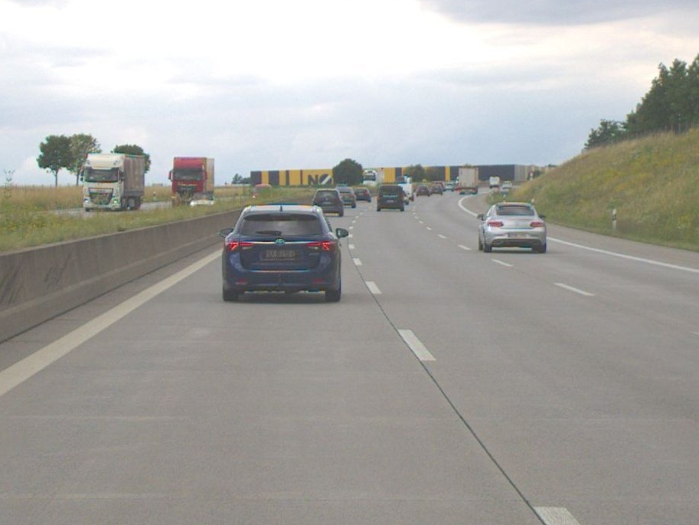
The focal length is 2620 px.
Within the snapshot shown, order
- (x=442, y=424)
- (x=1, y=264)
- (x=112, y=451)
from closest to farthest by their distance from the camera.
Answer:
(x=112, y=451) < (x=442, y=424) < (x=1, y=264)

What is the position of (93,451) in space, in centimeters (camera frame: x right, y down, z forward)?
(-156, 114, 1602)

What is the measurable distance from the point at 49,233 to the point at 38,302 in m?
4.84

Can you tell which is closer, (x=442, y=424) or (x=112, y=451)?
(x=112, y=451)

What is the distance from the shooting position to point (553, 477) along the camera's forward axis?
1463 cm

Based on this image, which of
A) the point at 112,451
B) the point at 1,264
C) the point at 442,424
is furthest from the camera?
the point at 1,264

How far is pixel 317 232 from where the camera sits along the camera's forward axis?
122 ft

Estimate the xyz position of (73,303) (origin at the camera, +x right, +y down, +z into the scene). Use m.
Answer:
(-3.53, 0.51, 33.56)

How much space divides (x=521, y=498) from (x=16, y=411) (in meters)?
6.15

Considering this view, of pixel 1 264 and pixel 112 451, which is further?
pixel 1 264

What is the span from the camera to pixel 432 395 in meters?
20.7

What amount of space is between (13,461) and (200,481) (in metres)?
1.60

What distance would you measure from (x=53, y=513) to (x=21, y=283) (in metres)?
16.1

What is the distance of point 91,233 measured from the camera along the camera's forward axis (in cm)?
3973

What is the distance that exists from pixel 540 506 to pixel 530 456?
7.87 feet

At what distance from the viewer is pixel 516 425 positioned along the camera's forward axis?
1808 centimetres

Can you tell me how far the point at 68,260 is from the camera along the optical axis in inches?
1333

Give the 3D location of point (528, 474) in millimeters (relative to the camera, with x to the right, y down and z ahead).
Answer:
(1007, 1189, 14808)

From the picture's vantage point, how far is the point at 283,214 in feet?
121

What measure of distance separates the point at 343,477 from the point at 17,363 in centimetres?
963

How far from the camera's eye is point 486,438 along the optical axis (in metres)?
17.1

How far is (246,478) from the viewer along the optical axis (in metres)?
14.4
